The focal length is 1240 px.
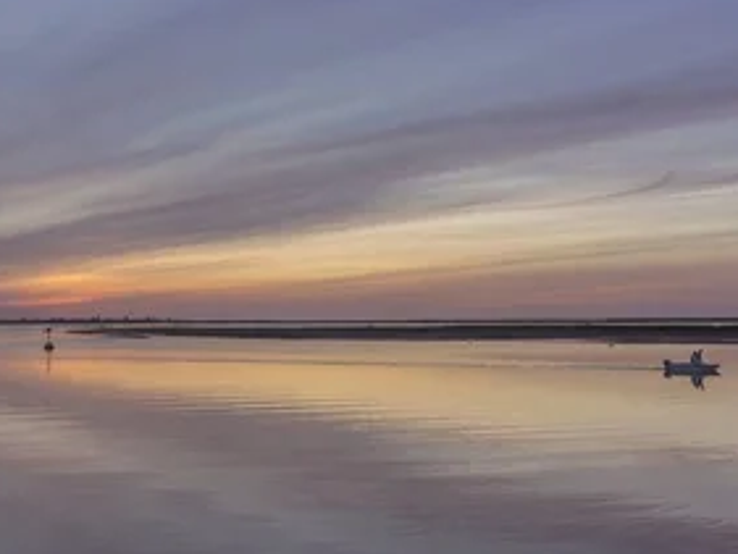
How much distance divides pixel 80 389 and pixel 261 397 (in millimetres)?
12595

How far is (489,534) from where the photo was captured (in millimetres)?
22593

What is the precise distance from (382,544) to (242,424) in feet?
71.8

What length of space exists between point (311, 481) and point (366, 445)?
26.2 feet

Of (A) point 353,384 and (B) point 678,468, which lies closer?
(B) point 678,468

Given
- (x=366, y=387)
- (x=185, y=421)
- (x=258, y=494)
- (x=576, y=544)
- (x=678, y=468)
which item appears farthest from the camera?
(x=366, y=387)

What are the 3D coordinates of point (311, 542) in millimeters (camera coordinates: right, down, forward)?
(-1028, 4581, 21897)

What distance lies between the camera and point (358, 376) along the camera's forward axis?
249 ft

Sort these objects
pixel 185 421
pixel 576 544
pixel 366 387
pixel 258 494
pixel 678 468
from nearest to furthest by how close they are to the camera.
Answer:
pixel 576 544
pixel 258 494
pixel 678 468
pixel 185 421
pixel 366 387

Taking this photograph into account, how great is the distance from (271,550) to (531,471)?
36.8ft

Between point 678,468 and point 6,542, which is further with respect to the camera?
point 678,468

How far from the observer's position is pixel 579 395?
58.6 m

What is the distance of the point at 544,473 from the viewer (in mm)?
30479

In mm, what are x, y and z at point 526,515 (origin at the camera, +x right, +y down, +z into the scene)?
(2975, 4551, 24546)

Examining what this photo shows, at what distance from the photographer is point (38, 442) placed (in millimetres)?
37726

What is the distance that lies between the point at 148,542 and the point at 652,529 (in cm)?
910

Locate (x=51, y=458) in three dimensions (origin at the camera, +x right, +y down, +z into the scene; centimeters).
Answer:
(-865, 494, 3357)

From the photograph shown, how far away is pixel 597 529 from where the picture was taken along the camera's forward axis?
2335cm

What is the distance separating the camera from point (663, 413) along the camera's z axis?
159 ft

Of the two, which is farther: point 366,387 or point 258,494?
point 366,387

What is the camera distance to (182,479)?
29.1m

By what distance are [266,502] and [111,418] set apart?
2181cm

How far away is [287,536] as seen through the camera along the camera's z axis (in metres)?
22.4
